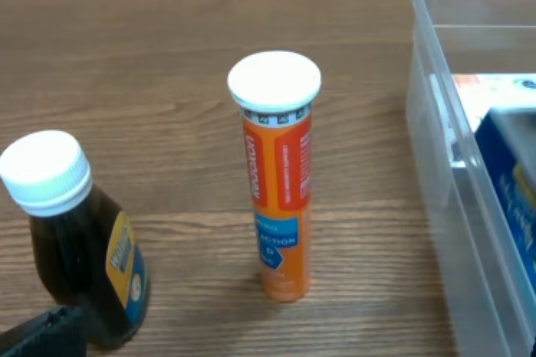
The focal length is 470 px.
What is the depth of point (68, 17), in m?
0.50
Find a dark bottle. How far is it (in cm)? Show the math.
Location: (91, 265)
Opposite edges: (34, 255), (128, 219)
Span in pixels = √((128 − 34)² + (255 − 219)²) = 101 px
Physical span ≈ 4.3 cm
Depth = focal length × physical span ÷ span in pixels = 470 × 4.3 ÷ 101 = 20.0 cm
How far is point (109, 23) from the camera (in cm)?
49.1
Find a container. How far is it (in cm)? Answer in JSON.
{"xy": [496, 23], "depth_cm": 34.0}
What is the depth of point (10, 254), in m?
0.28
